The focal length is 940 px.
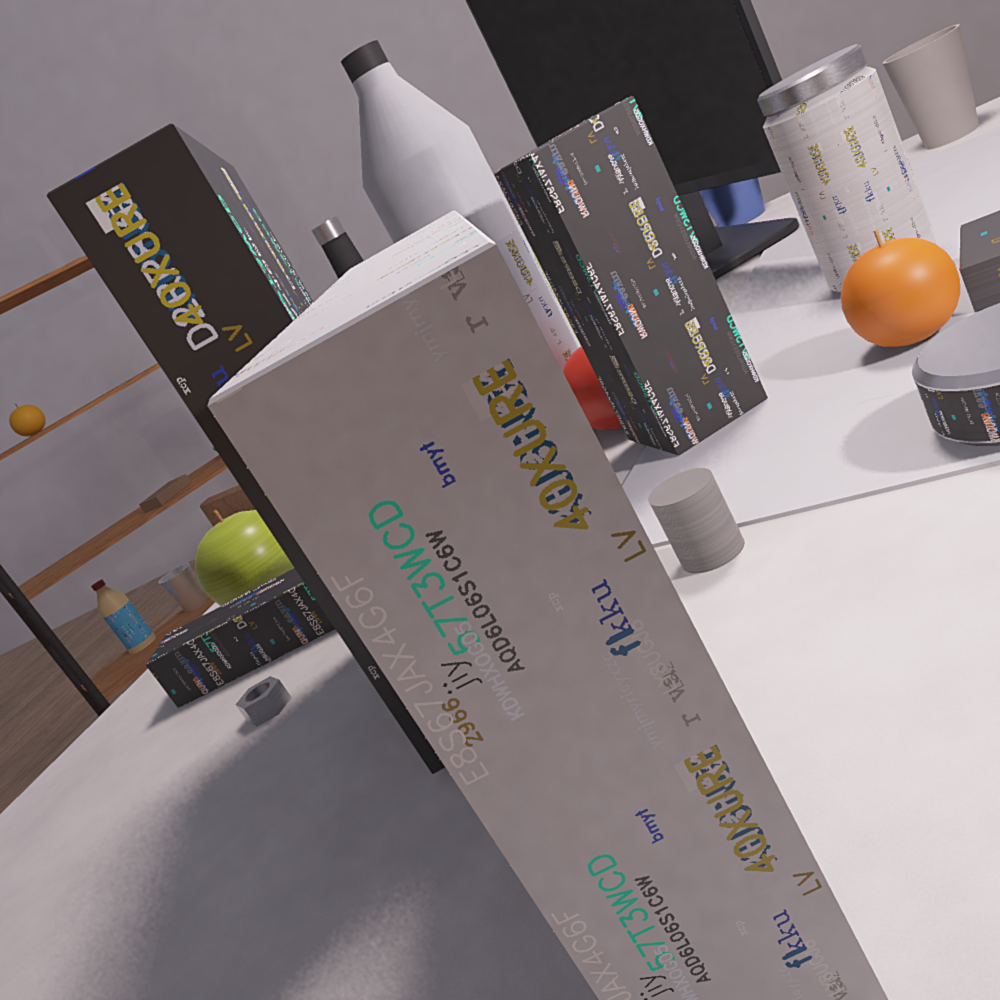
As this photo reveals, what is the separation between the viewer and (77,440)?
13.177ft

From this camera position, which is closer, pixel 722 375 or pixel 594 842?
pixel 594 842

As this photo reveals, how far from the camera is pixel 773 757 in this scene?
1.011ft

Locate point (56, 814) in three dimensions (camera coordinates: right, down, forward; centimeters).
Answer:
(-27.0, 19.1, 57.4)

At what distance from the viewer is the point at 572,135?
1.695 ft

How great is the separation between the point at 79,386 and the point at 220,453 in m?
3.957

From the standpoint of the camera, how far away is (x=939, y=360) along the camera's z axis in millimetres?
419

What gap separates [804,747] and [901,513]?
13.8 centimetres

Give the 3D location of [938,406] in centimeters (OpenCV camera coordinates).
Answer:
(19.1, -4.1, 41.1)

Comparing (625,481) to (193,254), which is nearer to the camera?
(193,254)

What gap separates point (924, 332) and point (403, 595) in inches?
17.60

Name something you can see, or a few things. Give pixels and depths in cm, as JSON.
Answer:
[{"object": "box", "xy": [633, 280], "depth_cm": 54.2}, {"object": "jar", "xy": [843, 160], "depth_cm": 62.5}]

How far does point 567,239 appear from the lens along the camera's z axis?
0.534 metres

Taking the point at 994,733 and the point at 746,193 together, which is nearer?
the point at 994,733

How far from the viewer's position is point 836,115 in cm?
61.4

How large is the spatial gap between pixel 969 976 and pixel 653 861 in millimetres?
84

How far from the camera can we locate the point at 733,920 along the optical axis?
0.202 m

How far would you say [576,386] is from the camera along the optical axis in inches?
25.75
